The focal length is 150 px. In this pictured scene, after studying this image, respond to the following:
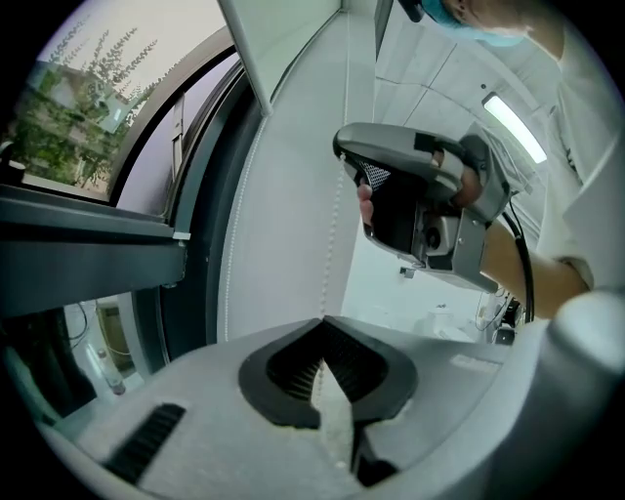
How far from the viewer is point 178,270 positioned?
19.1 centimetres

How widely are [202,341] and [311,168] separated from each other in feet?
1.275

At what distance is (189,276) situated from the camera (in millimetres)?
211

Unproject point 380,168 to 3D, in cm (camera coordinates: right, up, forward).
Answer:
(5.7, 7.0, 11.3)

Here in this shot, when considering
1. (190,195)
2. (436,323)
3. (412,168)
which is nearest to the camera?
(412,168)

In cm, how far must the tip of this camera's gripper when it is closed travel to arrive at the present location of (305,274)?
13.1

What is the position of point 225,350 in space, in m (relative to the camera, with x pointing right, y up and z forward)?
(-0.048, -0.054, 0.063)

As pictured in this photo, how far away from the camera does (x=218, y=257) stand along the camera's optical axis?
234 mm

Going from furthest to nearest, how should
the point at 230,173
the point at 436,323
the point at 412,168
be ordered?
the point at 436,323 → the point at 230,173 → the point at 412,168

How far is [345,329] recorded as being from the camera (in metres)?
0.085

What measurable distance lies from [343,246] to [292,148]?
20.4 cm

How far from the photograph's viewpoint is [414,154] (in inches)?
3.27

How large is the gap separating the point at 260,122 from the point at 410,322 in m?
2.334

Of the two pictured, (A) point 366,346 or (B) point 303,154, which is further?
(B) point 303,154

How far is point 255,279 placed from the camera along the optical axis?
0.244m

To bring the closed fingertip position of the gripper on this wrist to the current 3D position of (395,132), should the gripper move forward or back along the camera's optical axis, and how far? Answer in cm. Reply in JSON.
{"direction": "back", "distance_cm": 2.3}

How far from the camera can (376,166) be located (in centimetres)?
11.2

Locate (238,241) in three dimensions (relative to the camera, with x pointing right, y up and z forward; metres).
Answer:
(-0.137, 0.013, 0.248)

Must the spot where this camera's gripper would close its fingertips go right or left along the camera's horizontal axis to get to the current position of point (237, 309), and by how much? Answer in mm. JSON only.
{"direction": "left", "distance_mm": 153}

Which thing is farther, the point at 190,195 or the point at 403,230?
the point at 190,195

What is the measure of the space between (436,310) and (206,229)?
7.708 feet

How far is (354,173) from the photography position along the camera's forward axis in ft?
0.437

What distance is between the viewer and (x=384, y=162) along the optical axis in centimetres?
10.3

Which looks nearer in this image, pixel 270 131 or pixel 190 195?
pixel 190 195

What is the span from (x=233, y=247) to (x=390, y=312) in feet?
6.454

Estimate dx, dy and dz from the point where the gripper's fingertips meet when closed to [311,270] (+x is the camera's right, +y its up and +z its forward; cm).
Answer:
(-1.5, 1.9, 12.7)
